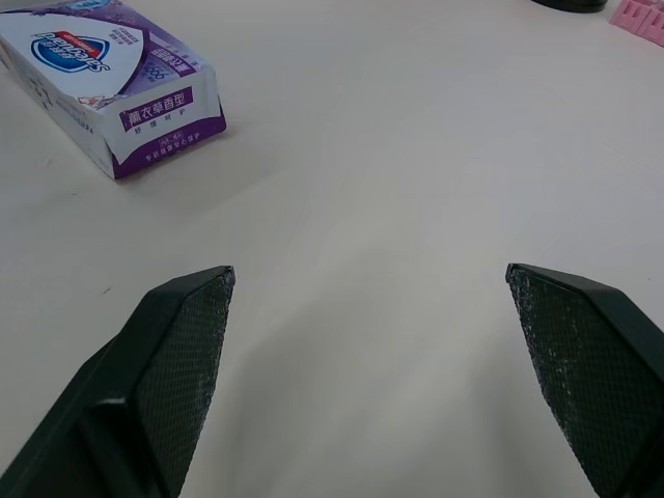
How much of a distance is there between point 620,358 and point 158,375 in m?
0.072

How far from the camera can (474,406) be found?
0.118 metres

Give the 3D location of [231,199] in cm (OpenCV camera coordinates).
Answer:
(-4.3, -2.1, 17.1)

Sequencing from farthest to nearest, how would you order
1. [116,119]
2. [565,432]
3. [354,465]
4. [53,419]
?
[116,119], [354,465], [565,432], [53,419]

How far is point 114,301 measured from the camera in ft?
0.434

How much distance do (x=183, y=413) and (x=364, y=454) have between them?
2.33 inches

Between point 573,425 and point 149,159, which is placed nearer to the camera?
point 573,425

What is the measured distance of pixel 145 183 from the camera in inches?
6.91

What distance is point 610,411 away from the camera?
65 millimetres

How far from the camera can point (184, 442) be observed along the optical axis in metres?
0.071

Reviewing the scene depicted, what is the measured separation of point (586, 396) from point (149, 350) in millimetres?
75

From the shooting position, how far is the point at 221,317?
0.305 ft

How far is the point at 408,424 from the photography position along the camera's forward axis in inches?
4.55

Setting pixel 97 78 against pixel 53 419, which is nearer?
pixel 53 419

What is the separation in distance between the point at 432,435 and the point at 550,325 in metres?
0.051

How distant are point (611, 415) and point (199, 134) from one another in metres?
0.185

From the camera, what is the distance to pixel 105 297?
0.439 feet

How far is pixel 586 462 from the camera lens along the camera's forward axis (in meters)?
0.071

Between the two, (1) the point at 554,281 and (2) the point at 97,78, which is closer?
(1) the point at 554,281

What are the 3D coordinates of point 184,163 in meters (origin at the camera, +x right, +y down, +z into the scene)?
(-0.069, -0.040, 0.185)

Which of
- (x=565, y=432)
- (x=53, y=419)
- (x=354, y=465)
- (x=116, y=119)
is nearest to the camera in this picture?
(x=53, y=419)

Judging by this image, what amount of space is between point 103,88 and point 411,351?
6.16 inches

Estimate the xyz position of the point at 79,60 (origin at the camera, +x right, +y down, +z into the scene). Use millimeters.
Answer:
(-111, -83, 174)
